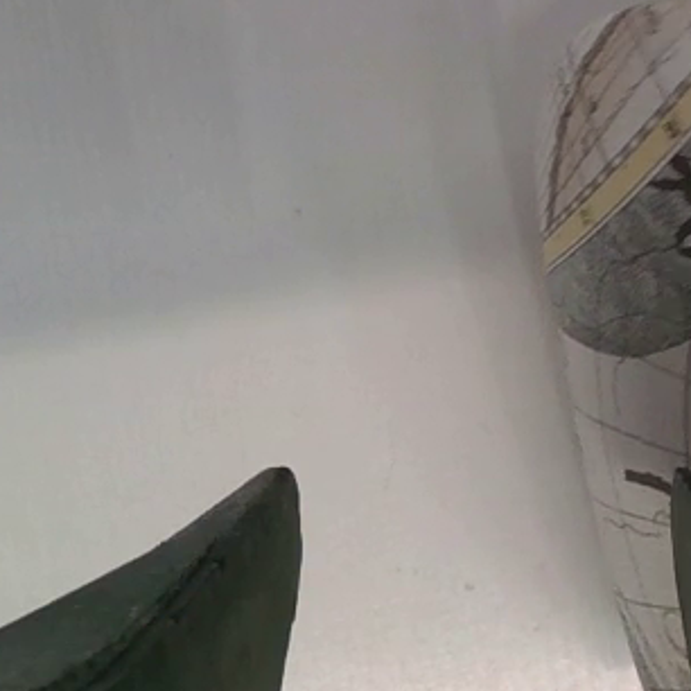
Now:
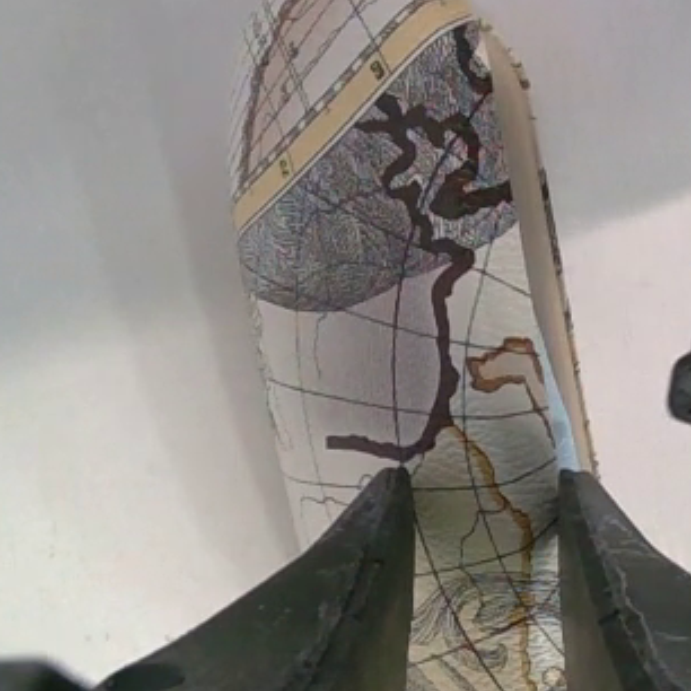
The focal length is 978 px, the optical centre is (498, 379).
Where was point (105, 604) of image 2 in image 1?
[414, 559]
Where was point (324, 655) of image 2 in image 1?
on the gripper
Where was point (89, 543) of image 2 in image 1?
[412, 500]
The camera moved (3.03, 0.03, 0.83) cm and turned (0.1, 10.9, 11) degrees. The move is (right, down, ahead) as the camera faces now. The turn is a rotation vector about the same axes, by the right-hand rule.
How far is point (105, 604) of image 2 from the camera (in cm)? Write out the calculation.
Same point in image 1: (414, 559)
Lens distortion: small
With the camera's turn undone = (414, 559) rotated by (-0.1, -10.9, -11) degrees = (260, 598)
Disparity in x = 260 - 105 = 155 px
Pixels from centre = 260 - 498 = -238 px
Depth = (focal length * move right - pixels from centre * move ahead) / disparity = (978 * 3.03 - (-238) * 0.83) / 155 = (2963.34 - (-197.54)) / 155 = 3160.88 / 155 = 20.4 cm
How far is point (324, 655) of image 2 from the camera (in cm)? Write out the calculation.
Same point in image 1: it moves with the camera, so can't triangulate
Depth ~ 7.9 cm
